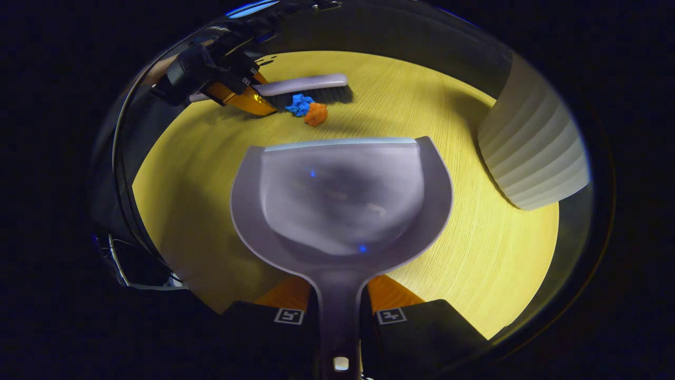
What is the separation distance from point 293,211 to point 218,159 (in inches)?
6.36

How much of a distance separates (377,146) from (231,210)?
0.506ft

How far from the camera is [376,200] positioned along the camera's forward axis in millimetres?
153

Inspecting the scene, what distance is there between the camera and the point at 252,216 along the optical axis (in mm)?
141

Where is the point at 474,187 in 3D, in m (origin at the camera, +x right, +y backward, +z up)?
(0.164, -0.155, 0.009)

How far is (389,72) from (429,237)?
14.43 inches

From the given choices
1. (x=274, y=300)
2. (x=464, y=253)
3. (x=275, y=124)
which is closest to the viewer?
(x=274, y=300)

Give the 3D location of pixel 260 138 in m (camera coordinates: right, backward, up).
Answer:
(-0.108, -0.206, 0.088)

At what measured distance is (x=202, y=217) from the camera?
0.560 feet

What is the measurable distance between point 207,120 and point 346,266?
1.310ft

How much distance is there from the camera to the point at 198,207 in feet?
0.579

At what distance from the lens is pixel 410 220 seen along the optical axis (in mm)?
141

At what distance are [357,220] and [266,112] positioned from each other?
217 mm

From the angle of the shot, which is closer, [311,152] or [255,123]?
[311,152]

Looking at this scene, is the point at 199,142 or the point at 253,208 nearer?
the point at 253,208

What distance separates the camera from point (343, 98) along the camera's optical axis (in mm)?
215

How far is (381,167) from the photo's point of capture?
16.0 centimetres

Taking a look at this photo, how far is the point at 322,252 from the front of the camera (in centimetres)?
14.0

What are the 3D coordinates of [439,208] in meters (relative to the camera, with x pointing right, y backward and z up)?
(0.080, -0.117, -0.013)

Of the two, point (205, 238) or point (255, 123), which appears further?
point (255, 123)

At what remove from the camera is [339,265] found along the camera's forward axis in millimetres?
127

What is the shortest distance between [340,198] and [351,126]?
0.367 ft

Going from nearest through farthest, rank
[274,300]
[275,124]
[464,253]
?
1. [274,300]
2. [464,253]
3. [275,124]
